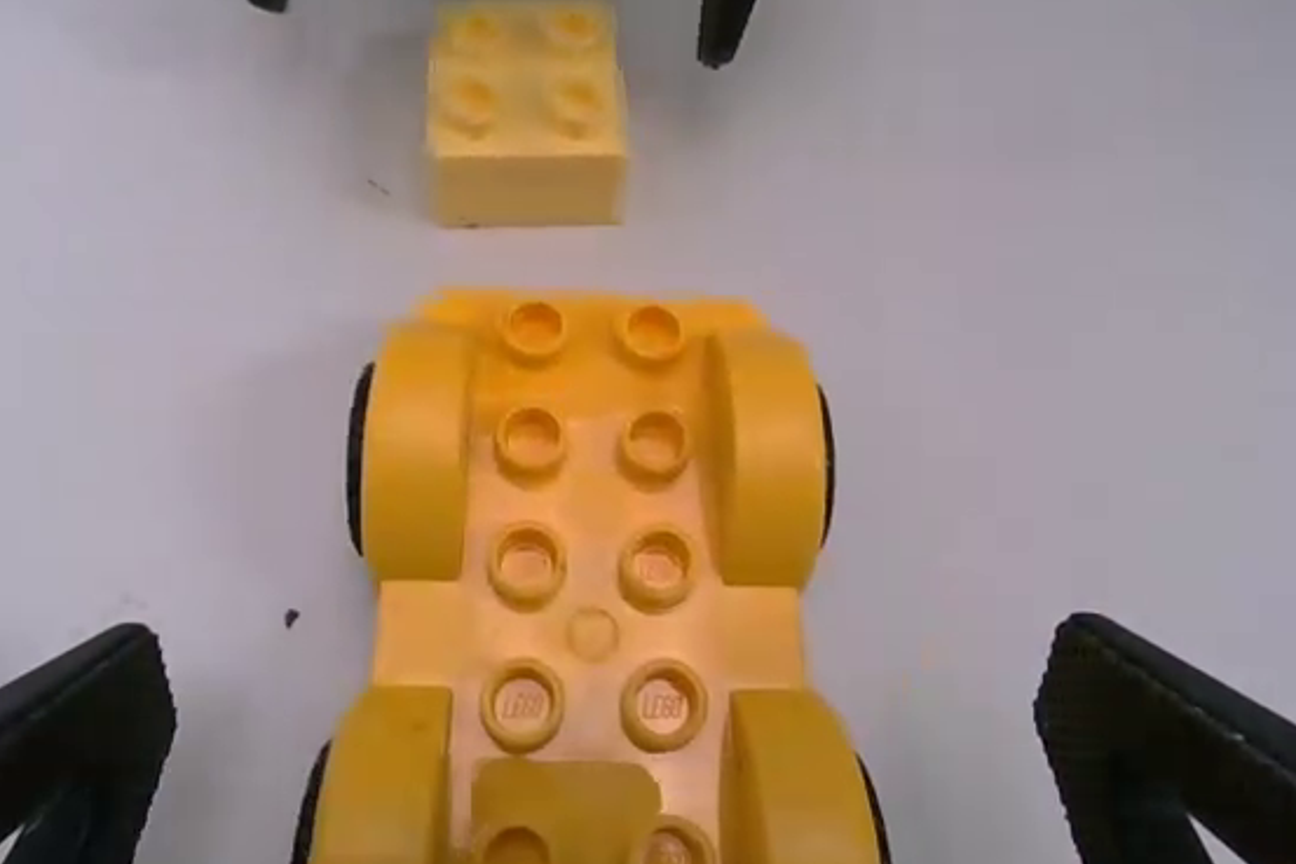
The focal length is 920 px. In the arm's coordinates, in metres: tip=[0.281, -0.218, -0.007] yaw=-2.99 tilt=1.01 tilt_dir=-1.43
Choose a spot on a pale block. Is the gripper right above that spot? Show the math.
Pale block: pixel (528, 125)
Spot straight below the gripper: (607, 690)
Gap right in the image ≈ -0.012 m
Gap up in the image ≈ 0.086 m
Image right, in the arm's axes = (cos(yaw), sin(yaw)) = (cos(-2.99), sin(-2.99)) = (-0.989, -0.151)
Image up, in the arm's axes = (-sin(yaw), cos(yaw)) = (0.151, -0.989)
Move = gap right × image right + gap up × image up = -0.012 × (-0.989, -0.151) + 0.086 × (0.151, -0.989) = (0.025, -0.083) m
Target = tip + move = (0.281, -0.218) + (0.025, -0.083) = (0.306, -0.301) m
Distance to move = √(0.025² + (-0.083)²) = 0.087 m
Lined up (within 0.02 m)? 0.087 ≥ 0.02, so no
